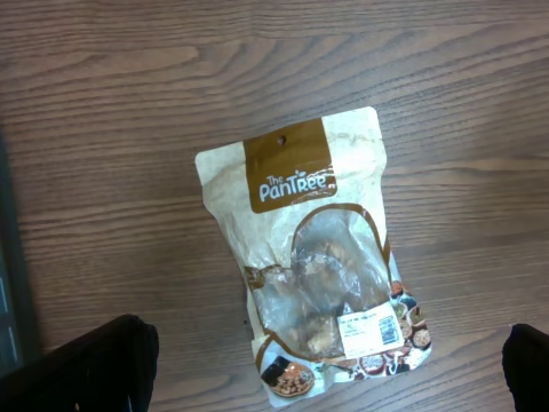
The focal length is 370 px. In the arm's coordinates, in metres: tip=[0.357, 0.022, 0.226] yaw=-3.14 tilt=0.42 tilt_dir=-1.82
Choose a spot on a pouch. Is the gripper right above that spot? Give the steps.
Pouch: pixel (317, 263)
Going straight down, the gripper lands at: (299, 236)
Offset right in the image ≈ 0.015 m
Offset up in the image ≈ -0.023 m
Image right, in the arm's axes = (cos(yaw), sin(yaw)) = (cos(-3.14), sin(-3.14)) = (-1.000, -0.002)
Image up, in the arm's axes = (-sin(yaw), cos(yaw)) = (0.002, -1.000)
Move = offset right × image right + offset up × image up = 0.015 × (-1.000, -0.002) + (-0.023) × (0.002, -1.000) = (-0.015, 0.023) m
Target = tip + move = (0.357, 0.022) + (-0.015, 0.023) = (0.342, 0.045) m
Length of the move = √((-0.015)² + 0.023²) = 0.027 m
Lined up (within 0.02 m)? 0.027 ≥ 0.02, so no
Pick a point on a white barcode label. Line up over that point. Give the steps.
White barcode label: pixel (372, 333)
Going straight down, the gripper lands at: (299, 236)
Offset right in the image ≈ 0.060 m
Offset up in the image ≈ -0.079 m
Image right, in the arm's axes = (cos(yaw), sin(yaw)) = (cos(-3.14), sin(-3.14)) = (-1.000, -0.002)
Image up, in the arm's axes = (-sin(yaw), cos(yaw)) = (0.002, -1.000)
Move = offset right × image right + offset up × image up = 0.060 × (-1.000, -0.002) + (-0.079) × (0.002, -1.000) = (-0.060, 0.079) m
Target = tip + move = (0.357, 0.022) + (-0.060, 0.079) = (0.297, 0.101) m
Length of the move = √((-0.060)² + 0.079²) = 0.099 m
Already lined up (within 0.02 m)? 0.099 ≥ 0.02, so no
